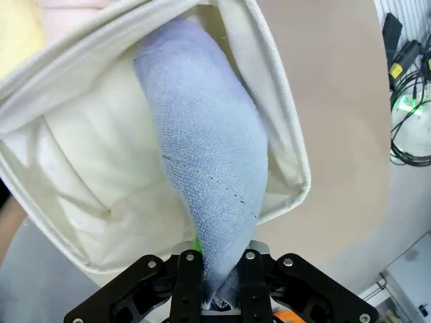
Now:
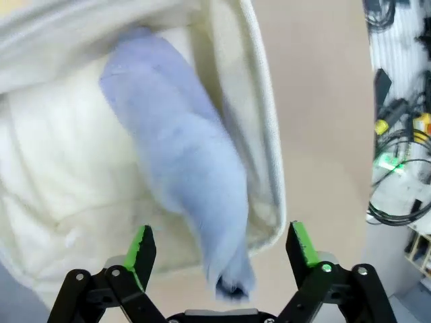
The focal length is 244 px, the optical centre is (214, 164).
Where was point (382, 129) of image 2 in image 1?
[398, 72]
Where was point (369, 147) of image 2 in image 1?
[385, 94]
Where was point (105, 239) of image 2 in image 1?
[157, 216]
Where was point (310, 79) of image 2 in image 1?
[319, 39]
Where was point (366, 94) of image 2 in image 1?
[375, 45]
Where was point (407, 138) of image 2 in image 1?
[423, 79]
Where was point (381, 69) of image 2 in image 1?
[390, 13]
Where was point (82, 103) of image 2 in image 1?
[112, 101]
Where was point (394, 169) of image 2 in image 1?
[413, 110]
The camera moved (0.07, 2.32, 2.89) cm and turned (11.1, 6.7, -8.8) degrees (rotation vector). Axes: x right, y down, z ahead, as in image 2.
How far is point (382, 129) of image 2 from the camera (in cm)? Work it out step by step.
In image 1: (398, 72)
Lens distortion: too large to triangulate
Depth ≈ 52.0 cm
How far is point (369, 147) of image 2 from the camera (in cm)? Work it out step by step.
In image 1: (385, 94)
Lens distortion: too large to triangulate
Depth ≈ 37.6 cm
